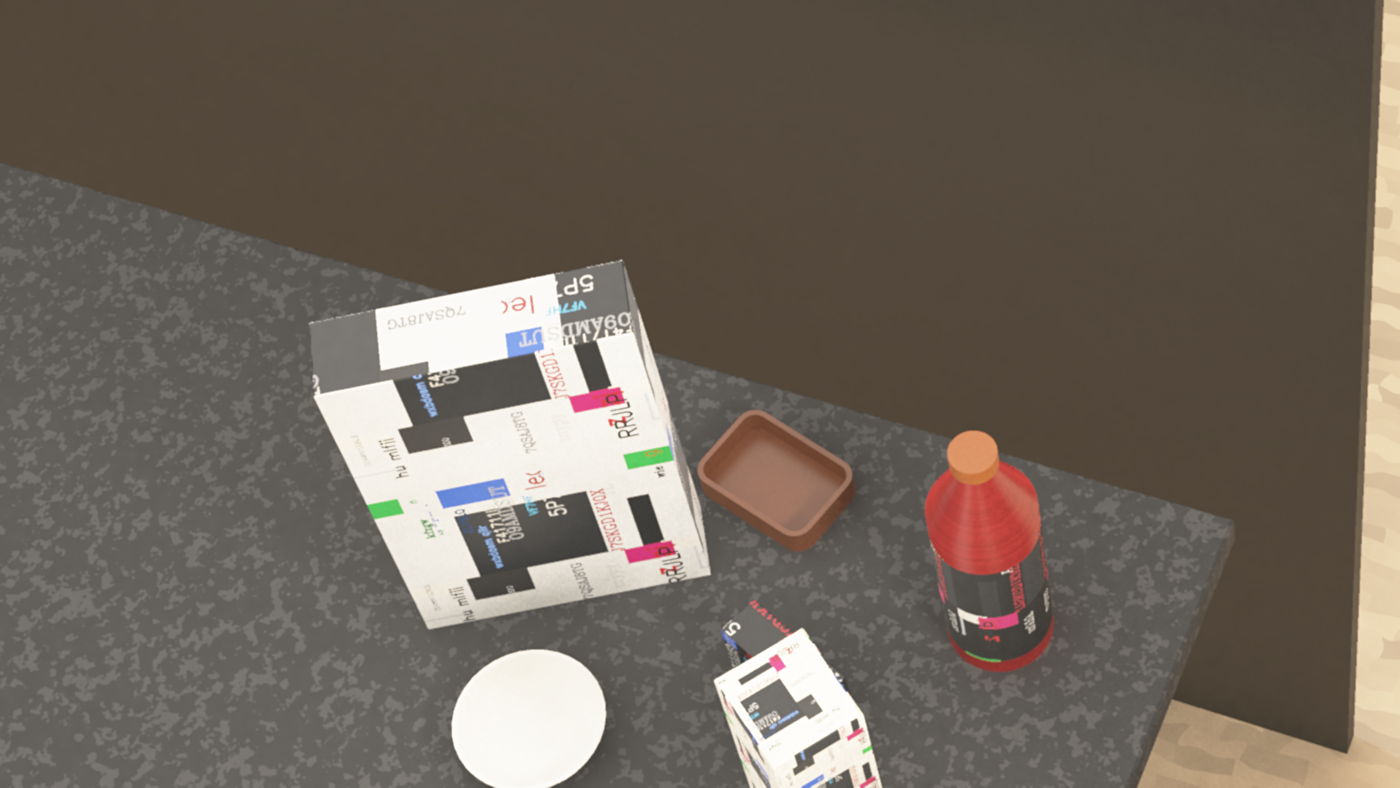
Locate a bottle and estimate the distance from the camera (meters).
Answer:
(989, 557), 1.912 meters

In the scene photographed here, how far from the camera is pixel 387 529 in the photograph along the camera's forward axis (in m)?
2.010

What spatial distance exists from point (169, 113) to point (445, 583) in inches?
34.38

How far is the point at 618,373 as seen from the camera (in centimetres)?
189.5

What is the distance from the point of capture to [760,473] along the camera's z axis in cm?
214.6

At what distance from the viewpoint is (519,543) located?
2.046 metres

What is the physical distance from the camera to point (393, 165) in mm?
2708

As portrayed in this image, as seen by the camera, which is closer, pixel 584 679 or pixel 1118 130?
pixel 584 679

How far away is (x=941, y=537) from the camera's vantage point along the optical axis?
6.293ft

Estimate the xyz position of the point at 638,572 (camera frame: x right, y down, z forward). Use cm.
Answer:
(-4.1, 12.0, 209.7)

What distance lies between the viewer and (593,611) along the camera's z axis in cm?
211.2

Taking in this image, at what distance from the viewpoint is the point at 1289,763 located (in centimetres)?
290.5

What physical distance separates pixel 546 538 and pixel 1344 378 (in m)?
0.677

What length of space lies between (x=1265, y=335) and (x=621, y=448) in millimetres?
622

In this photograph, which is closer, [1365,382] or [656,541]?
[656,541]

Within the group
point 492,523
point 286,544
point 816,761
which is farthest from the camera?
point 286,544

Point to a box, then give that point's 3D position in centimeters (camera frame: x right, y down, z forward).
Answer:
[513, 444], at (-11.6, 3.1, 194.6)

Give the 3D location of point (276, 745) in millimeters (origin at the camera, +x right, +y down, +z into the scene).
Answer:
(-284, 236, 2096)

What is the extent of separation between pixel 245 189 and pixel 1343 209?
43.52 inches
